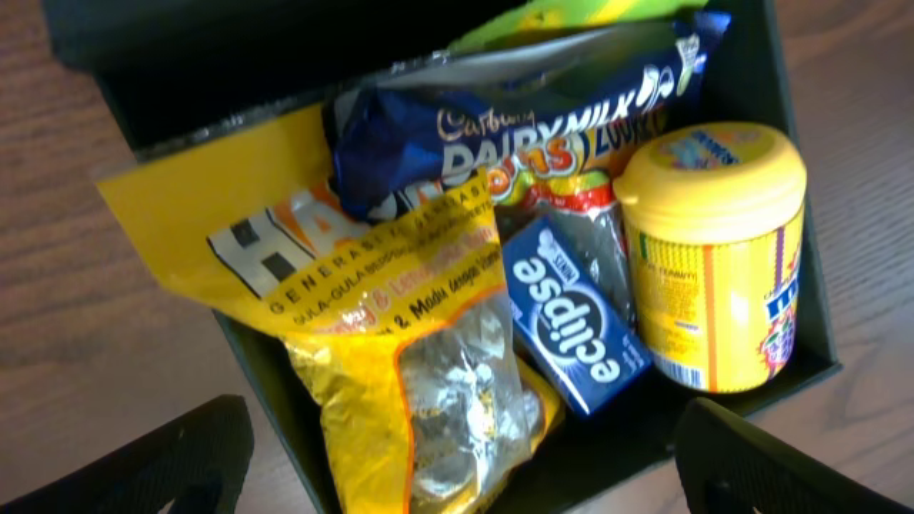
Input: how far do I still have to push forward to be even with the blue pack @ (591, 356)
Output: 7.4cm.
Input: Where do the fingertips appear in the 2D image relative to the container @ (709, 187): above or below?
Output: Below.
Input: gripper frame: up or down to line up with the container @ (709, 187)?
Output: Up.
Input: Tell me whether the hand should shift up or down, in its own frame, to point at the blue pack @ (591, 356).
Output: Down.
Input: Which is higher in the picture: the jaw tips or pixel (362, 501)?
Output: The jaw tips.
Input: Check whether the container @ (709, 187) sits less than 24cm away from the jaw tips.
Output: Yes.
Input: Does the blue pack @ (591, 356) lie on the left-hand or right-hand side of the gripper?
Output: Right.
